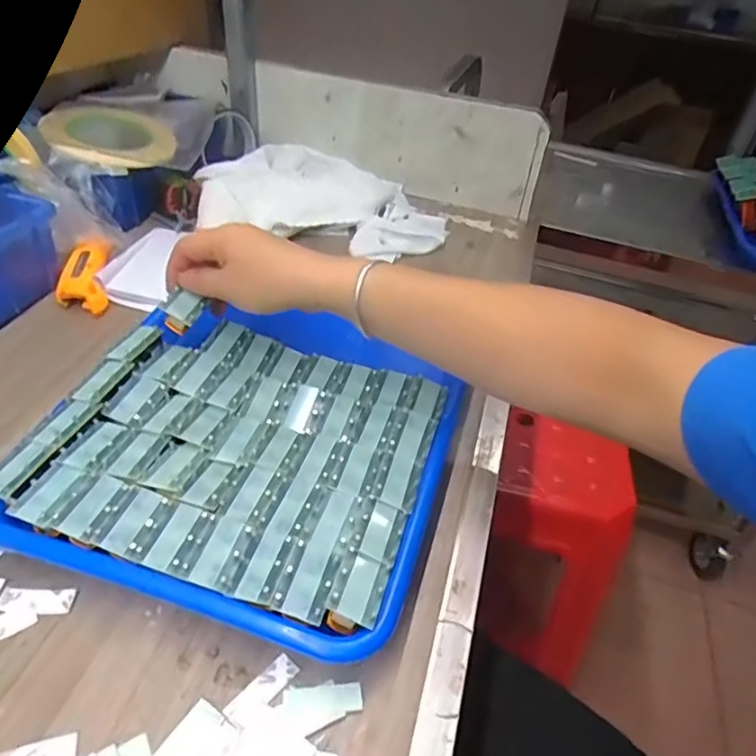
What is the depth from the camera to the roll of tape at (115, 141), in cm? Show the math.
Opposite edges: (38, 123), (175, 148)
Physical size parallel to the image plane ≈ 14.1 cm
Size in pixels = √((175 − 38)² + (148 − 123)²) = 139 px
Focal length ≈ 560 px
Distance from the camera = focal length × physical size / size in pixels = 560 × 14.1 / 139 = 56.8 cm
